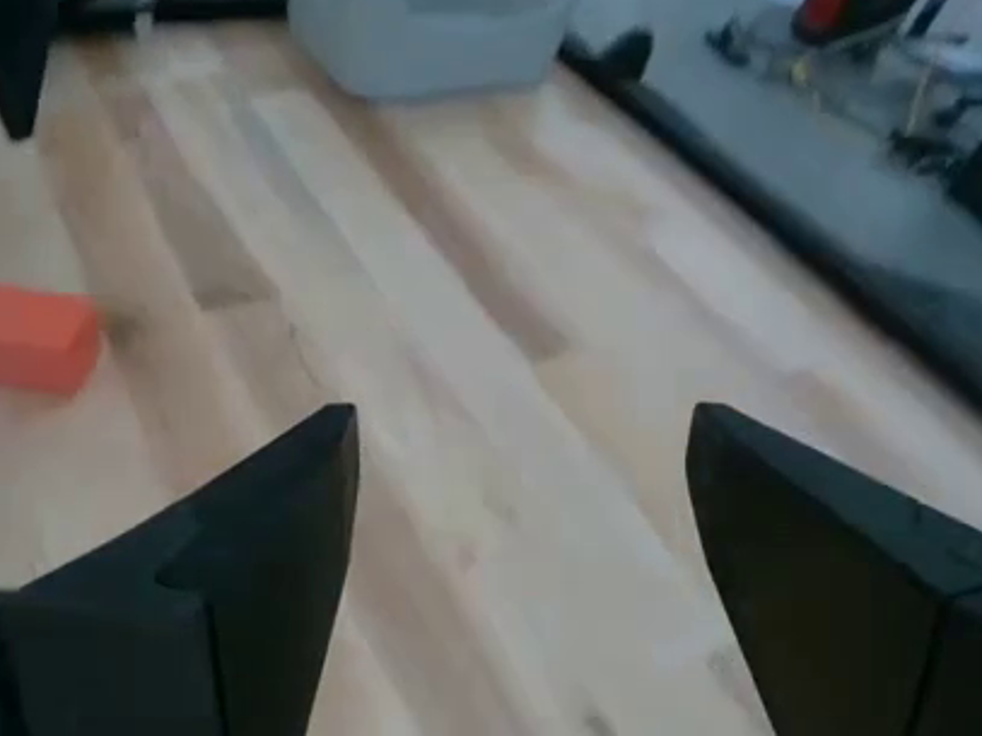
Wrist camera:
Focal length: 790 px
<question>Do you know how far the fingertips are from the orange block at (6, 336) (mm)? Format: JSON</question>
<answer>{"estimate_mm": 263}</answer>
